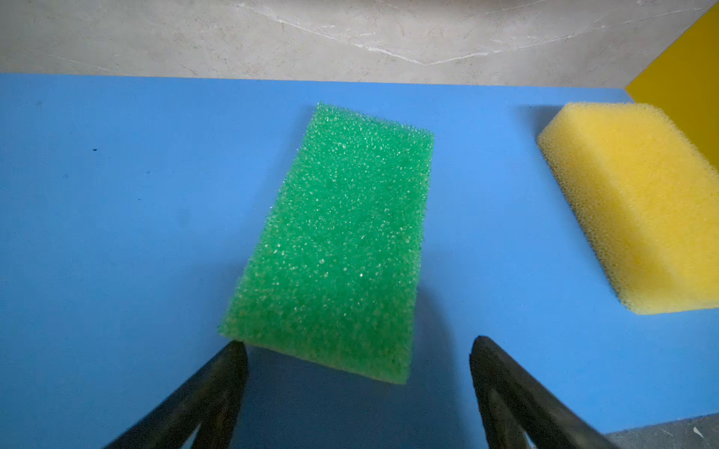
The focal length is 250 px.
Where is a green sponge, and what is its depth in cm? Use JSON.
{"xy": [339, 241], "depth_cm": 10.8}
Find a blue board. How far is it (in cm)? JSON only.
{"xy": [116, 194], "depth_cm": 12.4}
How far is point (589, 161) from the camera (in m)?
0.139
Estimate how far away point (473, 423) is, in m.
0.097
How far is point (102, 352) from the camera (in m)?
0.095
